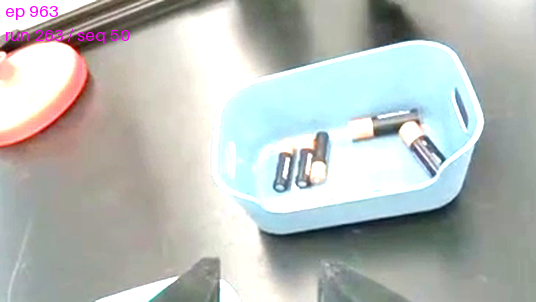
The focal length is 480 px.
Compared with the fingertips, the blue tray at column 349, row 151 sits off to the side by 7.6 centimetres to the right.
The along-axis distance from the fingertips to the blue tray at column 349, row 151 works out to 23.6 centimetres.
